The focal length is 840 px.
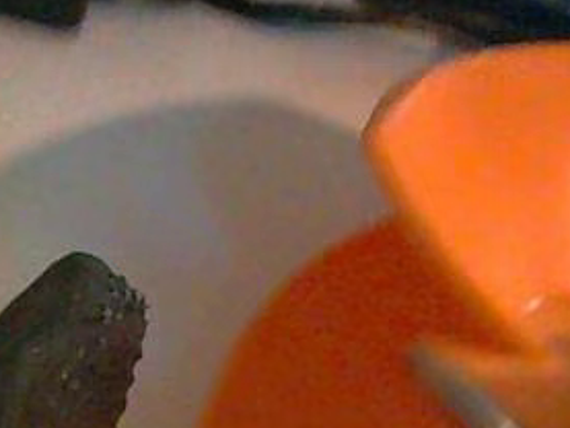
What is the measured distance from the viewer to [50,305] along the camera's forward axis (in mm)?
85

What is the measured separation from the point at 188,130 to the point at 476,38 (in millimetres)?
220

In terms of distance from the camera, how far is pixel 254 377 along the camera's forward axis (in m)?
0.168

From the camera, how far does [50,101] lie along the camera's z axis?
0.282 m

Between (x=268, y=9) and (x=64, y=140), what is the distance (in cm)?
15.2

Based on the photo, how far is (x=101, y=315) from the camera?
0.298 feet

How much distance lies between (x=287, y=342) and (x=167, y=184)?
0.312 feet

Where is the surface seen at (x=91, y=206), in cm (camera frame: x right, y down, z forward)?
(-5.5, -0.1, 23.8)

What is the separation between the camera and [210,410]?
15.8 centimetres

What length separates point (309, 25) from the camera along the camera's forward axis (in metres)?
0.396

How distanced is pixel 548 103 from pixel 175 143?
4.77 inches

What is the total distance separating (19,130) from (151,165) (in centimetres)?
4.2

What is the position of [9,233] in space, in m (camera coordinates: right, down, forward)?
(-0.072, 0.006, 0.219)

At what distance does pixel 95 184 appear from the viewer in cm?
24.8

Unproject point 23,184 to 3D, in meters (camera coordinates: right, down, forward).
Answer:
(-0.074, -0.008, 0.239)

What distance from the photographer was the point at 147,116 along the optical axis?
11.42 inches

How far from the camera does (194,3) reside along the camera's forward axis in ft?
1.244
